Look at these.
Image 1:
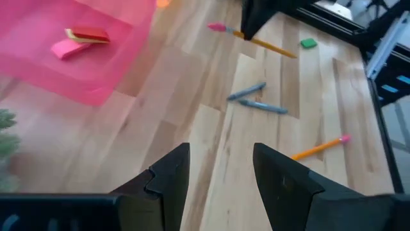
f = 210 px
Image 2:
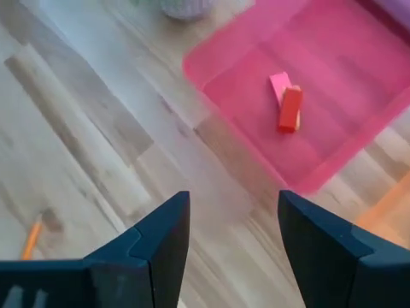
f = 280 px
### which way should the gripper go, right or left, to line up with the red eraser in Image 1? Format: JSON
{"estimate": "left"}

